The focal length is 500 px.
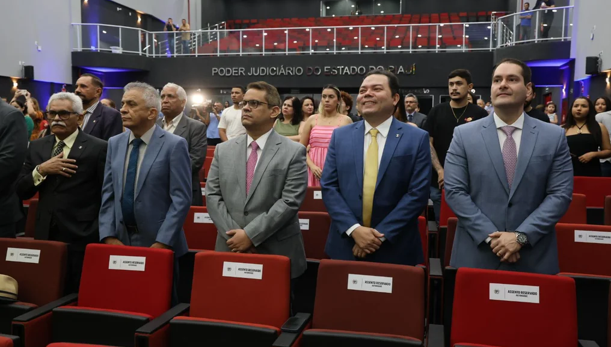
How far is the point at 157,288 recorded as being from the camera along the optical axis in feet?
7.59

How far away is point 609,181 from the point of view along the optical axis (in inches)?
165

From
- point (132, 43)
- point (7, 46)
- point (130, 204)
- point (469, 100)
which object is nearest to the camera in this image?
point (130, 204)

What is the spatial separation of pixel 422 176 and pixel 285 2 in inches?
834

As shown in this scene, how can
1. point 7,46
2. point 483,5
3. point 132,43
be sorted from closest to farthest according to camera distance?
point 7,46 < point 132,43 < point 483,5

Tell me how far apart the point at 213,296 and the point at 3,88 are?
457 inches

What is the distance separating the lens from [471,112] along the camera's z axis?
3.60 m

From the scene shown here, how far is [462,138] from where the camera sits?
2.37m

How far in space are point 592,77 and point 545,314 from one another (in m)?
8.92

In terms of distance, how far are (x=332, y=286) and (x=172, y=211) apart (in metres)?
0.97

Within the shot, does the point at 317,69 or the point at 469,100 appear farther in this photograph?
the point at 317,69

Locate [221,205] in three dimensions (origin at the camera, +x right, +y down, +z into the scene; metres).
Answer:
(-0.44, 0.17, 2.62)

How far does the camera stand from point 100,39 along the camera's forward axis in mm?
14390

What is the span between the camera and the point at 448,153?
244cm

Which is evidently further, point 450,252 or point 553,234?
point 450,252

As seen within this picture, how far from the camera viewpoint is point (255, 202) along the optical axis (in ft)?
8.43

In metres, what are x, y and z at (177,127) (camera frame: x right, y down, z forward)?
(-1.00, -0.36, 3.93)

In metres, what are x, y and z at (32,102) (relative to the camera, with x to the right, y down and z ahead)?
(-3.28, -0.85, 6.01)

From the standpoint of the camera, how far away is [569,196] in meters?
2.21

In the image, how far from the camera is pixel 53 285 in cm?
247

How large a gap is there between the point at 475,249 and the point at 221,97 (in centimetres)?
1320

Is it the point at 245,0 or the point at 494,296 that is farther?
the point at 245,0

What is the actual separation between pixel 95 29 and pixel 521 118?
568 inches
